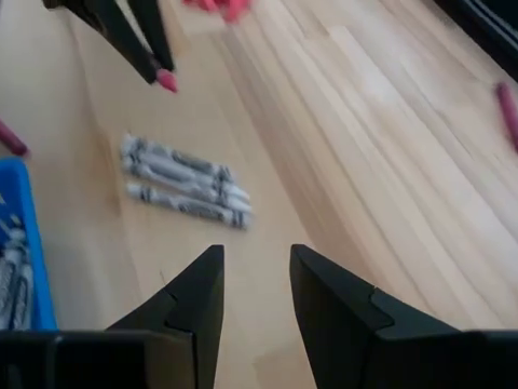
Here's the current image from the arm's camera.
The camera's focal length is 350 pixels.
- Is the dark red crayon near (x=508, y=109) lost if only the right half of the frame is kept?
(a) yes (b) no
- (b) no
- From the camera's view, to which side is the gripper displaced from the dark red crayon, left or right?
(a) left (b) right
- (a) left
